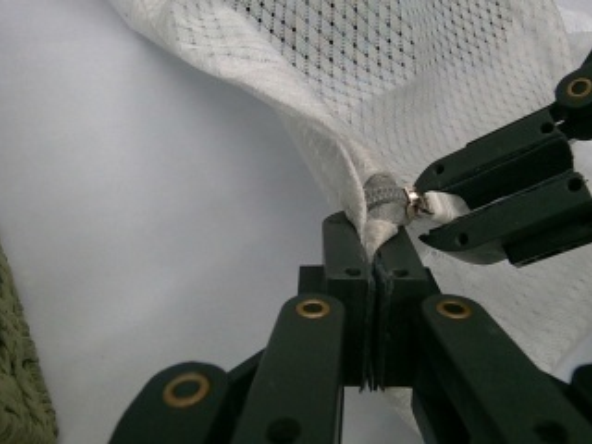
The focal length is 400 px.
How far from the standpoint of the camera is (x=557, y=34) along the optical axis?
0.245 meters

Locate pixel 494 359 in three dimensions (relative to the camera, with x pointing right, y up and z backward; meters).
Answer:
(0.028, -0.020, -0.056)

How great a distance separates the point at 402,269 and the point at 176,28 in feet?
0.458

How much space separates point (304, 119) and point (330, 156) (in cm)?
1.4

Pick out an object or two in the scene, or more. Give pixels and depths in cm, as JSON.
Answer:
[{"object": "zipper", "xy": [417, 202], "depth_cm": 9.0}]

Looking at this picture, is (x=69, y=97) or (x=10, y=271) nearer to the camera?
(x=10, y=271)

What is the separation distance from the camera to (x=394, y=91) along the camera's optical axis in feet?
0.716

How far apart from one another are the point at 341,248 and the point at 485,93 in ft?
0.644

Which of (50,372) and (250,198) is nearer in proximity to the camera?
(50,372)

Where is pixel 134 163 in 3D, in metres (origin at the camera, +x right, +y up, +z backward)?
(-0.073, 0.026, -0.185)

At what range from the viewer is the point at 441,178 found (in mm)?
97

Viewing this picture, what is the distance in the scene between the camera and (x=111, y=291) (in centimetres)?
14.7

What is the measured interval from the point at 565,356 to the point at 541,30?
8.14 inches

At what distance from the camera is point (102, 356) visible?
133 mm

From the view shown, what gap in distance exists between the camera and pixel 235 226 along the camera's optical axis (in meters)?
0.169

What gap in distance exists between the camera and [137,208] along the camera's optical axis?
0.171 meters

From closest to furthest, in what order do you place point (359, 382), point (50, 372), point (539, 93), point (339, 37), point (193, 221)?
point (359, 382) → point (50, 372) → point (193, 221) → point (339, 37) → point (539, 93)

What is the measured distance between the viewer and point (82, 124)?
197 mm
